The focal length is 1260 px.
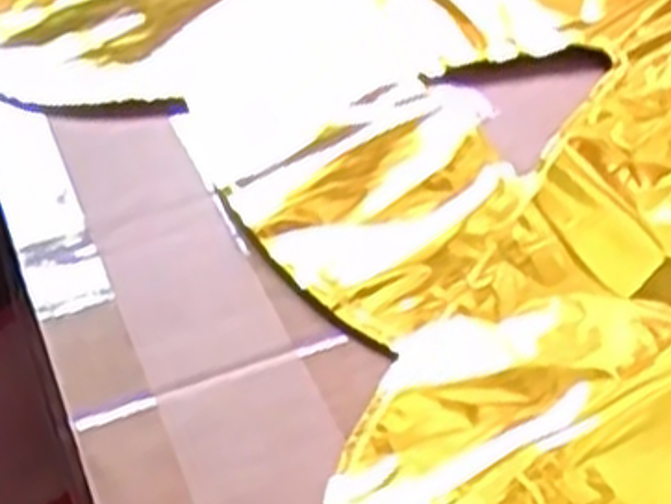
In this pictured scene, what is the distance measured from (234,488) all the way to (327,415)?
3.8cm

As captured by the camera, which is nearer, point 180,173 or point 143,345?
point 143,345

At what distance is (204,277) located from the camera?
1.448 feet

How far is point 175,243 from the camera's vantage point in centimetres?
46.3

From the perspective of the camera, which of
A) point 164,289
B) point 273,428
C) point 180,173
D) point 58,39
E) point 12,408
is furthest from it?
point 12,408

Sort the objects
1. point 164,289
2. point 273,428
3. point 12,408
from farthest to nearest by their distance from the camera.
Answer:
1. point 12,408
2. point 164,289
3. point 273,428

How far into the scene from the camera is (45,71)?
57.7cm

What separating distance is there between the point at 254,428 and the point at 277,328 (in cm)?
4.2

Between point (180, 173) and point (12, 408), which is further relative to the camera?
point (12, 408)

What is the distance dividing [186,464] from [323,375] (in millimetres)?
55

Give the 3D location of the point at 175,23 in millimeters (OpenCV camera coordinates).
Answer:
(-72, -102, 568)

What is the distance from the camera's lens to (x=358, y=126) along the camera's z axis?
1.628ft

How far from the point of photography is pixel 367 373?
407 mm

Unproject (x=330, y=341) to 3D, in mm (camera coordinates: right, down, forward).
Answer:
(-2, 31, 425)

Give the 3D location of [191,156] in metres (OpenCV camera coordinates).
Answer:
(-0.057, -0.038, 0.501)

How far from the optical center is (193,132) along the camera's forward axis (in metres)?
0.522

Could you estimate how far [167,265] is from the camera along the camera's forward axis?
0.451 meters

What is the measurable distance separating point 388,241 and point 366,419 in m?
0.083

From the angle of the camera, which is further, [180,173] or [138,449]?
[180,173]

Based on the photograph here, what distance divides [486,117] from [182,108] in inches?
5.00

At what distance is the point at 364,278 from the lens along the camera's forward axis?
0.439m

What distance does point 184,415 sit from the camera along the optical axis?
1.335ft
